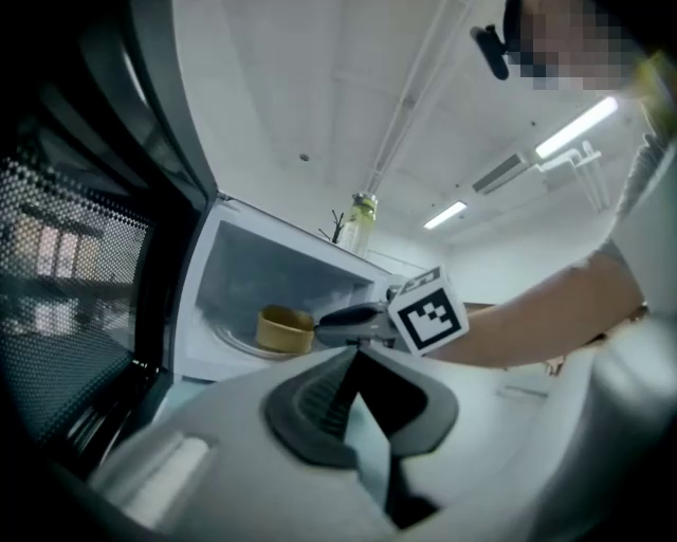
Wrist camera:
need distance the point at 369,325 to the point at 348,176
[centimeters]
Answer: Close to 425.2 centimeters.
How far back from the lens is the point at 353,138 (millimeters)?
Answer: Its depth is about 2549 millimeters.
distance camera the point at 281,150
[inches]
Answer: Estimated at 125.8 inches.
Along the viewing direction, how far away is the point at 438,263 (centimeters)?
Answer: About 442.0 centimeters from the camera.
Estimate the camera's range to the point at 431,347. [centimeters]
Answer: About 14.6 centimeters.
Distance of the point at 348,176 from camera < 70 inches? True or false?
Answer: false
